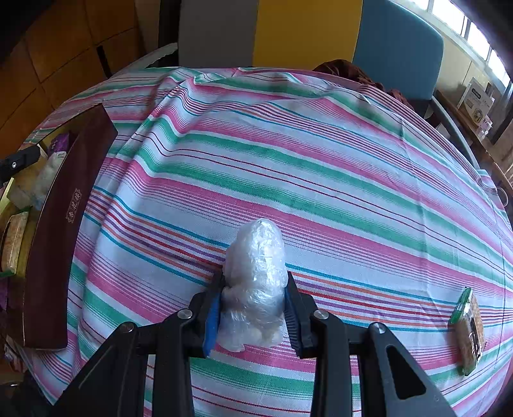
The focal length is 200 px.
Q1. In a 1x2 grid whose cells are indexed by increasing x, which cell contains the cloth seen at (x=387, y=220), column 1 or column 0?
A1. Column 1.

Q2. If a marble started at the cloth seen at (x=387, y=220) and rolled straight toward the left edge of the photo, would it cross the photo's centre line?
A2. Yes.

